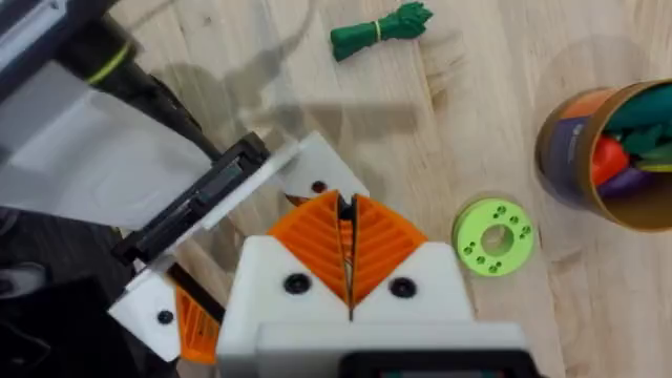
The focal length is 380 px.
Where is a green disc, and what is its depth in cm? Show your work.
Position in the image: (494, 214)
Edges: (466, 208), (521, 263)
Apparent size = √((521 − 466)² + (263 − 208)²) = 78 px
Physical size ≈ 9.0 cm
Depth = focal length × physical size ÷ apparent size = 380 × 9.0 ÷ 78 = 43.8 cm
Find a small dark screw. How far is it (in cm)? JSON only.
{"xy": [297, 282], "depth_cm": 13.9}
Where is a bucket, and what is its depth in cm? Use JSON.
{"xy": [641, 211], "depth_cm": 38.2}
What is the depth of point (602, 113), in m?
0.34
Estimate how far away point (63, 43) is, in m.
0.11
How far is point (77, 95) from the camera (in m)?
0.13
